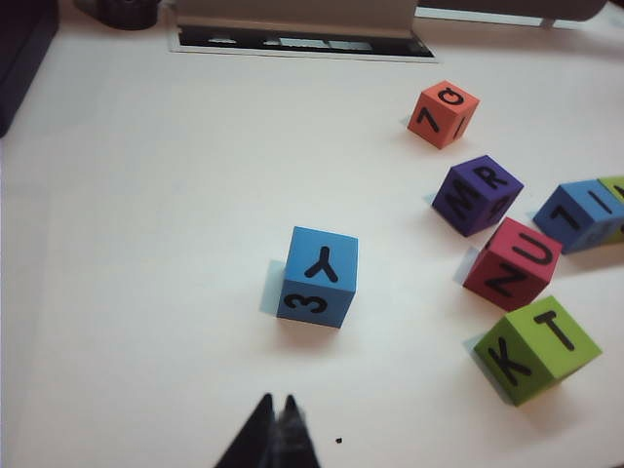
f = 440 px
From fingertips to the blue block seen at column 317, row 294, what's the distance?
8.3 inches
